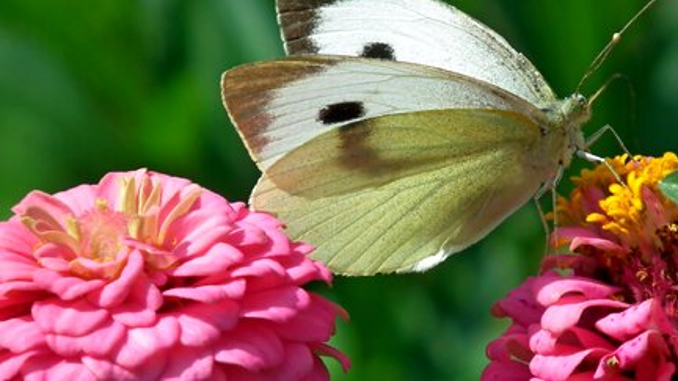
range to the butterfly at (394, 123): 24.2 centimeters
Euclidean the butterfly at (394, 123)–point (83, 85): 9.4 centimeters
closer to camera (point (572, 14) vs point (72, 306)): Point (72, 306)
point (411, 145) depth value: 24.2 centimeters
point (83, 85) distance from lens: 32.5 centimeters
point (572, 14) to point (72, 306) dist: 13.3 centimeters
